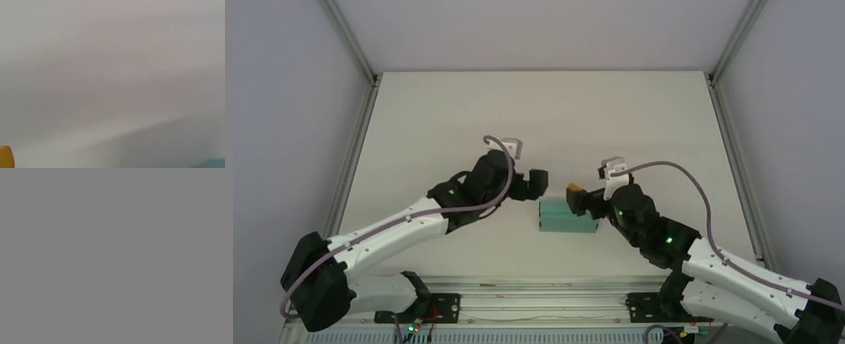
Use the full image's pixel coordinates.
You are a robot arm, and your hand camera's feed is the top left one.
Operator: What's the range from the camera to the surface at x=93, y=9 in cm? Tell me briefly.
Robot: The surface at x=93, y=9 has a depth from the camera of 32.6 centimeters.
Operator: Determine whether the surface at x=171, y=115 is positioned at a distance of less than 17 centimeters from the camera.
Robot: no
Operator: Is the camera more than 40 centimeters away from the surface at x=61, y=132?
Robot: no
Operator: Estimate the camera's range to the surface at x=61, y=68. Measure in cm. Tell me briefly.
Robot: Along the camera's viewing axis, the surface at x=61, y=68 is 27.8 centimeters out.
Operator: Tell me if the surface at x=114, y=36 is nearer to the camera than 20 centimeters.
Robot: no
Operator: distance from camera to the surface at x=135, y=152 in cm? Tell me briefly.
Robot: From the viewpoint of this photo, the surface at x=135, y=152 is 26.7 centimeters away.
